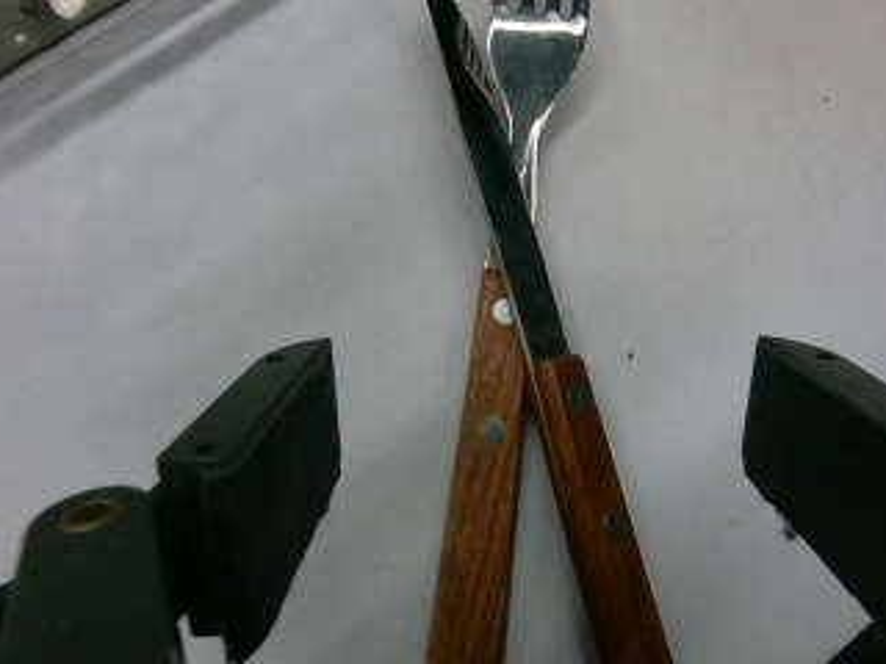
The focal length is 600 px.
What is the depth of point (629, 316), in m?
0.151
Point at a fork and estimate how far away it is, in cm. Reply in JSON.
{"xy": [532, 40], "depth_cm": 15.0}
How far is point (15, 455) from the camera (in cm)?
13.9
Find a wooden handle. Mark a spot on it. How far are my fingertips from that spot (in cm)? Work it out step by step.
Where the fingertips would meet: pixel (546, 372), depth ~ 11.4 cm
Wooden handle: pixel (472, 598), depth ~ 12.7 cm
Ahead = object depth - fingertip depth = 12.7 - 11.4 = 1.3 cm
Right of the fingertips ~ -1.5 cm
Down from the fingertips ~ 4.9 cm
Total distance = sqrt(ahead**2 + right**2 + down**2) = sqrt(1.3**2 + (-1.5)**2 + 4.9**2) = 5.3 cm
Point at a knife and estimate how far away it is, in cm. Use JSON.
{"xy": [582, 474], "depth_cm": 12.6}
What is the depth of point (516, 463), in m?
0.133
